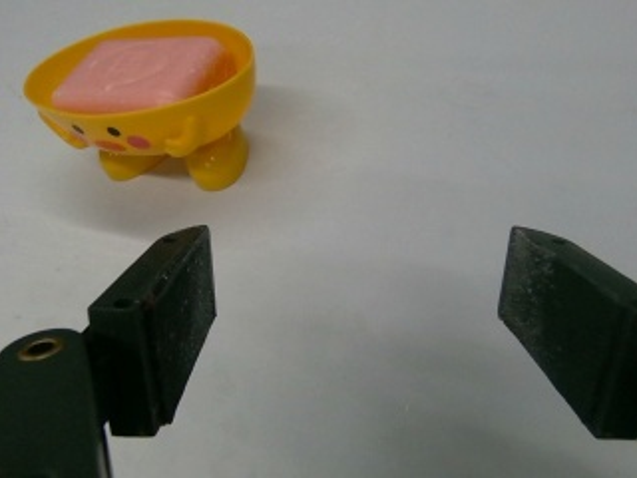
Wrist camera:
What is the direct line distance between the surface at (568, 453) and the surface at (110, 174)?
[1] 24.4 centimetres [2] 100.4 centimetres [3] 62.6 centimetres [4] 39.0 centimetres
[1]

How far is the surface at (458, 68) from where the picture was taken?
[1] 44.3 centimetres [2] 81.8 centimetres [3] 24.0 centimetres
[3]

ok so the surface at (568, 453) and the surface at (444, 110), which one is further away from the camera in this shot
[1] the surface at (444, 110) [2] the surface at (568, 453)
[1]

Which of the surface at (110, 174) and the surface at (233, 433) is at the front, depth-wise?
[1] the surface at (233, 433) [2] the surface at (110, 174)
[1]

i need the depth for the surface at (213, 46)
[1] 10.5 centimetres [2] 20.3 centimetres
[2]

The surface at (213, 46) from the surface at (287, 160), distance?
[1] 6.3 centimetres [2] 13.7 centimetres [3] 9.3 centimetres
[1]

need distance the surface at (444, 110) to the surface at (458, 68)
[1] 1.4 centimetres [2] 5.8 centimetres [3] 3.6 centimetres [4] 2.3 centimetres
[3]

